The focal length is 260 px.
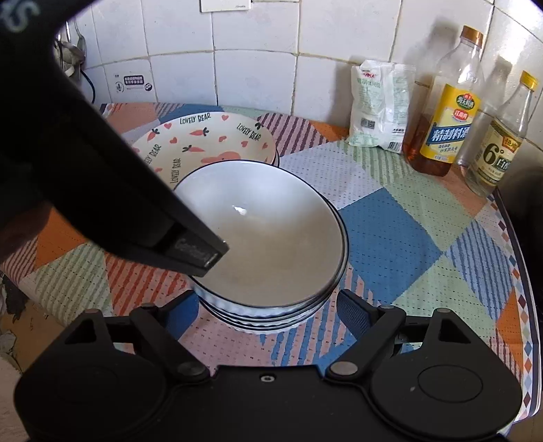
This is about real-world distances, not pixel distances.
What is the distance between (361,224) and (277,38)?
0.310m

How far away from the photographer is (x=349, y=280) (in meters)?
0.240

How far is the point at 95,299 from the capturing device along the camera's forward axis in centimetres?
20.9

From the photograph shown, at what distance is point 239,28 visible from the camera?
1.091 ft

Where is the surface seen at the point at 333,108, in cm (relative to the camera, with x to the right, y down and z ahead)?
(10.5, -19.2, 40.5)

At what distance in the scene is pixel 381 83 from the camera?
1.051ft

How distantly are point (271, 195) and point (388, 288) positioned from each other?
16.5 cm

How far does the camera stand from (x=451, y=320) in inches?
2.78

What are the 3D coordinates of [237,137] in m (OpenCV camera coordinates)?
(-0.044, -0.112, 0.334)

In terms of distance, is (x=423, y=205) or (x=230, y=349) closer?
(x=230, y=349)

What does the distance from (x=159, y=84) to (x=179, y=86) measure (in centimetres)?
4.8

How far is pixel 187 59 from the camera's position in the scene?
391mm

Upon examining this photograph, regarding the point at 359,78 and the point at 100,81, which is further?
the point at 100,81

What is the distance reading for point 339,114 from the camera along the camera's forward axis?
410 mm

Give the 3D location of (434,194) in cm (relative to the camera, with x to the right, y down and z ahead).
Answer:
(24.2, -4.4, 33.1)

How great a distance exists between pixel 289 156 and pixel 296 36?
0.650 ft

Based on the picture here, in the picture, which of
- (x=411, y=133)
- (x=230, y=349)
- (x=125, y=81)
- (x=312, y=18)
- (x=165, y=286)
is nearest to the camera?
(x=230, y=349)

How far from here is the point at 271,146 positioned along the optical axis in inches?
11.71

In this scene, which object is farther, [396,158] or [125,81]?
[125,81]

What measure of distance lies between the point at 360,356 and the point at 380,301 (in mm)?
187

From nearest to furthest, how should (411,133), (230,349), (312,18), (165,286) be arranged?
(230,349) → (165,286) → (312,18) → (411,133)

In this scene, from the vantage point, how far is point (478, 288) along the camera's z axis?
0.231 metres

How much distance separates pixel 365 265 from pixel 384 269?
0.021 meters
